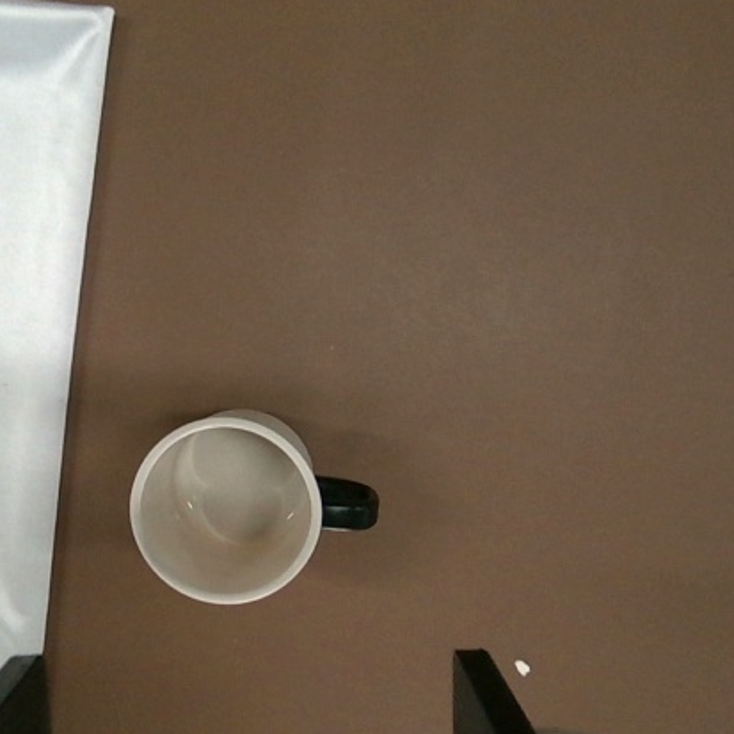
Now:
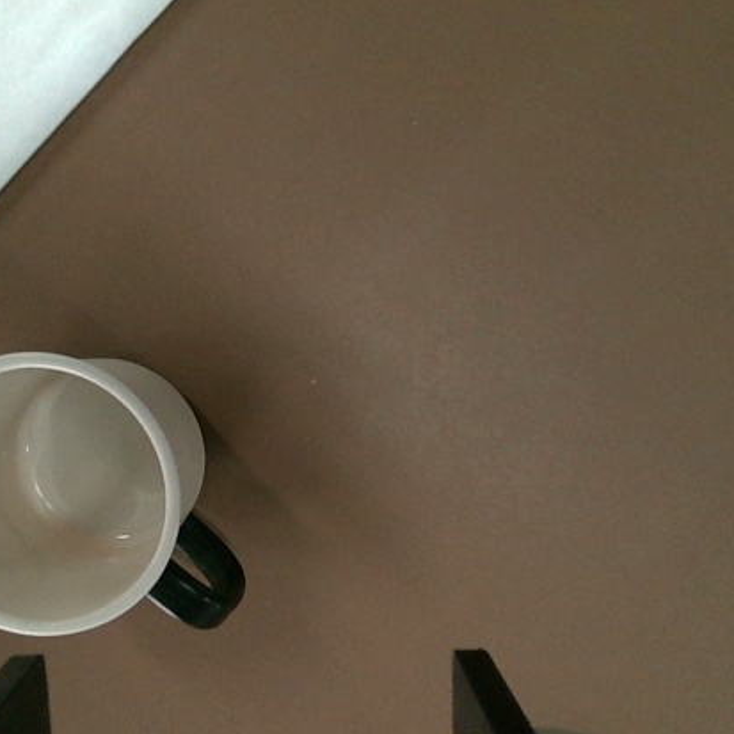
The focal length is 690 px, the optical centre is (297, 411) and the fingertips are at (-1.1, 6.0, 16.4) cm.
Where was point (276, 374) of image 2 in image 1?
[306, 358]
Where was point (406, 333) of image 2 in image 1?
[366, 278]
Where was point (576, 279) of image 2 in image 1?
[445, 171]
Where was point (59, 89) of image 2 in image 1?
[66, 286]
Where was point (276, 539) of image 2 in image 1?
[376, 458]
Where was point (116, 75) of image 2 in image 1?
[90, 252]
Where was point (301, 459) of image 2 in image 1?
[357, 398]
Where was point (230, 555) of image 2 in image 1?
[356, 484]
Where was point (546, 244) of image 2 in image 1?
[411, 164]
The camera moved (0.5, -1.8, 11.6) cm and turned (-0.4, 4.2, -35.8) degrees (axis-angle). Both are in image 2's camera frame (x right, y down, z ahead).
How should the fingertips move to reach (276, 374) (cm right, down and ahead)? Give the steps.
Match in image 1: (306, 358)
Lens distortion: small, but the point shifts too little to triangulate reliably
Depth: about 30.8 cm
Right of the camera = (x - centre x) * depth / focal length = (276 - 297) * 30.8 / 690 = -0.9 cm
Down from the camera = (y - centre y) * depth / focal length = (374 - 411) * 30.8 / 690 = -1.7 cm
Offset = (right, down, depth) - fingertips = (-0.9, -1.7, 30.8) - (-1.1, 6.0, 16.4) = (0.2, -7.7, 14.4) cm
Would the fingertips close on that exact spot? no
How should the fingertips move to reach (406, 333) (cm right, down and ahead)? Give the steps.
Match in image 1: (366, 278)
Lens distortion: small
With the camera's turn undone = (366, 278) rotated by (0.4, -4.2, 35.8) degrees = (384, 324)
Shift in x = 384 - 406 = -22 px
Pixels from centre = 384 - 297 = 87 px
Depth = (focal length * move right - pixels from centre * move ahead) / shift = (690 * 0.5 - 87 * 11.6) / (-22) = (345 - 1009.2) / (-22) = -664.2 / (-22) = 30.2 cm
Right of the camera = (x - centre x) * depth / focal length = (406 - 297) * 30.2 / 690 = 4.8 cm
Down from the camera = (y - centre y) * depth / focal length = (333 - 411) * 30.2 / 690 = -3.4 cm
Offset = (right, down, depth) - fingertips = (4.8, -3.4, 30.2) - (-1.1, 6.0, 16.4) = (5.9, -9.4, 13.8) cm
Would the fingertips close on that exact spot? no
